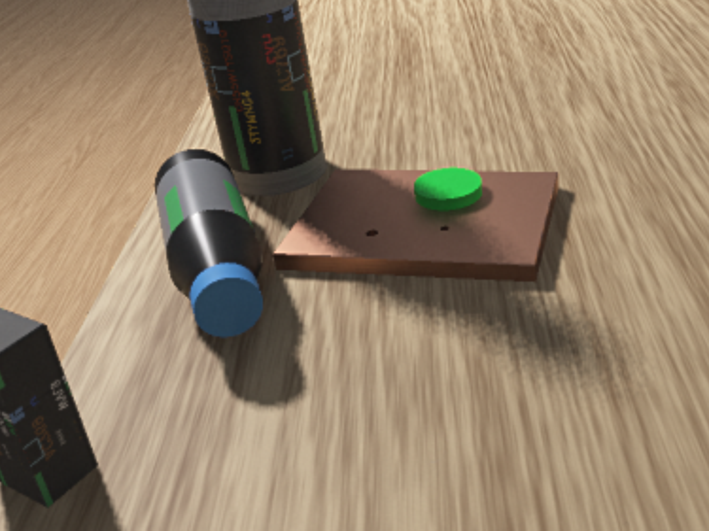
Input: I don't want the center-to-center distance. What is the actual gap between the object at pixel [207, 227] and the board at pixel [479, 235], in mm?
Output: 9
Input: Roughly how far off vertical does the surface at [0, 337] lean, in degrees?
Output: 89
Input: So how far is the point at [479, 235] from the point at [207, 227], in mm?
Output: 132
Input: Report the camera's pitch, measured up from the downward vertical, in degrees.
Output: 59
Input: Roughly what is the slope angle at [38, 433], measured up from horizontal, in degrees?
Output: 90
